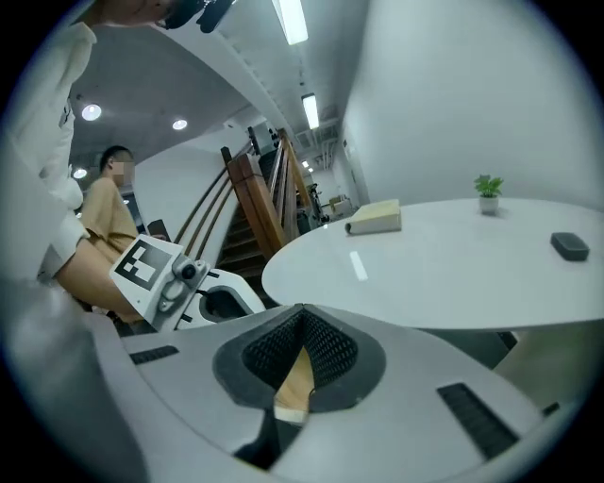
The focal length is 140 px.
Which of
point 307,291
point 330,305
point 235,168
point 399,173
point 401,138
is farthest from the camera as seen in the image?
point 399,173

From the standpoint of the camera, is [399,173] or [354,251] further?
[399,173]

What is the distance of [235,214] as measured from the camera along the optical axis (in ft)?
9.265

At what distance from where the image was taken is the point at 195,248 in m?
1.739

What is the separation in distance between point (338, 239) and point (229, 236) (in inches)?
91.89

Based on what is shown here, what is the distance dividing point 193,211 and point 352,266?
245.0cm

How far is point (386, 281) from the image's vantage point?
0.694 ft

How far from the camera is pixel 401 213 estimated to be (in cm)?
47.3

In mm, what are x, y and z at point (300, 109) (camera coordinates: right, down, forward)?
(-103, -2598, 2363)

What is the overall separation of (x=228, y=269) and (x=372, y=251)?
2128 millimetres

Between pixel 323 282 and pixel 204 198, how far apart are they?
267.9 cm

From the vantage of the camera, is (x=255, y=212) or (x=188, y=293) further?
(x=255, y=212)

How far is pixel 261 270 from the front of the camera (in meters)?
1.687

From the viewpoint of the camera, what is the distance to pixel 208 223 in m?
2.089

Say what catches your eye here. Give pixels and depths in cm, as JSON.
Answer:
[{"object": "wooden staircase", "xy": [268, 197], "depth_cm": 98.1}]

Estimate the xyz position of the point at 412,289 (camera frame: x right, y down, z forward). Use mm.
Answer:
(159, 80, 173)

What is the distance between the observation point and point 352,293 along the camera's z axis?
0.216 metres

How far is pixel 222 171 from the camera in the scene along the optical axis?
8.919 feet
